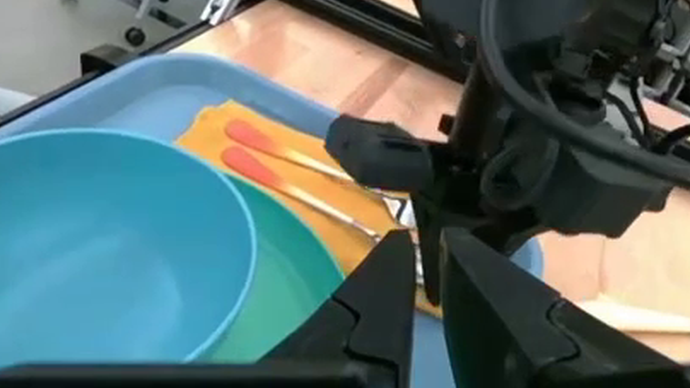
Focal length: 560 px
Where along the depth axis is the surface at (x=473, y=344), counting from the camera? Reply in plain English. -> It's roughly 8.2 cm from the lens.
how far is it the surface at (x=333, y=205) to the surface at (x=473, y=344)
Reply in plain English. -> It's about 32.6 cm.
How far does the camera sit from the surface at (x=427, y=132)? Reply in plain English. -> I'd estimate 51.3 cm.
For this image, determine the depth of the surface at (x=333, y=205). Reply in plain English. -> Approximately 40.6 cm.
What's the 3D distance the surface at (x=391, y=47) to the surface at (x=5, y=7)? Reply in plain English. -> About 189.7 cm apart.
